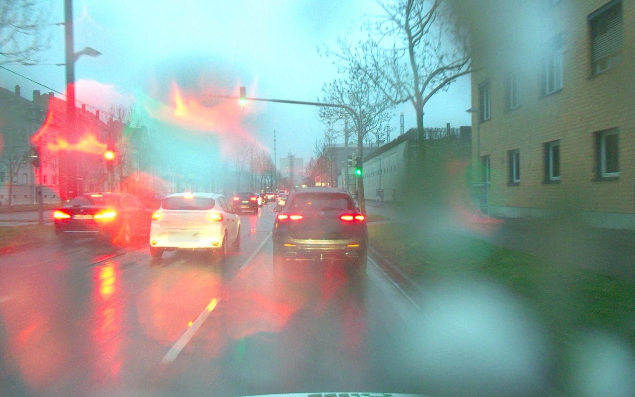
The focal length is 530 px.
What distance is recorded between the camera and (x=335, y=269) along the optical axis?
9.52m

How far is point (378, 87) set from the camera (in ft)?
56.1

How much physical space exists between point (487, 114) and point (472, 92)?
1652 mm

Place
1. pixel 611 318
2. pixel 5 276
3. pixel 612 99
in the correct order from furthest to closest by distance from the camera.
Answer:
pixel 612 99 → pixel 5 276 → pixel 611 318

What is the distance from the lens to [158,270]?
11.7 meters

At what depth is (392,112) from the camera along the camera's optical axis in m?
28.5

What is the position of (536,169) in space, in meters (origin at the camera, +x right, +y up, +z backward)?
(8.91, 1.01, -22.26)

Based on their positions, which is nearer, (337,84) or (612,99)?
(612,99)

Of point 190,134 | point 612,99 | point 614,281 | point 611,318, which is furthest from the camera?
point 190,134

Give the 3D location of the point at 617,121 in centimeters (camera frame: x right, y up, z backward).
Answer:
(906, 217, -1643)

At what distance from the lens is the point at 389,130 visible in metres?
27.4

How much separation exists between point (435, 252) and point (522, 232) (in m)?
6.16

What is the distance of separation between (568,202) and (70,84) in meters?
18.5

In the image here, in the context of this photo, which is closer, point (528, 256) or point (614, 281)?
point (614, 281)

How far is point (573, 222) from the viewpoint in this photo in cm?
1937

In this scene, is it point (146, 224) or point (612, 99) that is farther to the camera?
point (612, 99)

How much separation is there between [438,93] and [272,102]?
9925mm

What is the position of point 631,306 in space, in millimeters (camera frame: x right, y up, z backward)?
(3446, -1182, -5963)

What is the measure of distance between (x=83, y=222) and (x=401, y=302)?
9.39 m

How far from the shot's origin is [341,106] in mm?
24885

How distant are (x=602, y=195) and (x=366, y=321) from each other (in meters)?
11.7

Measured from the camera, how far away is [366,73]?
16.6 m

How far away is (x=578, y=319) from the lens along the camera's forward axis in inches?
223
